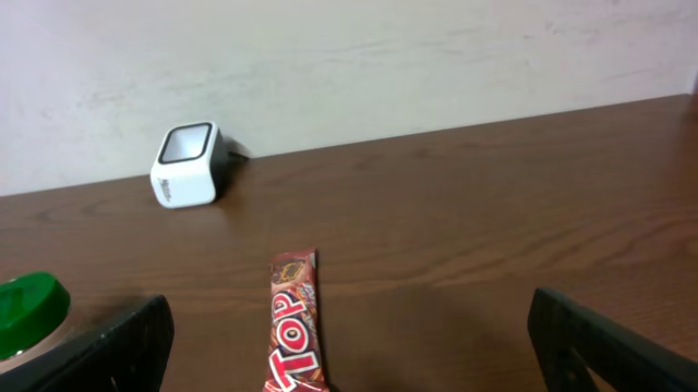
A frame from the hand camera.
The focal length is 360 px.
Q: Hey, is the green-lidded jar within 25 in of your fingertips right now? Reply YES or NO.
A: YES
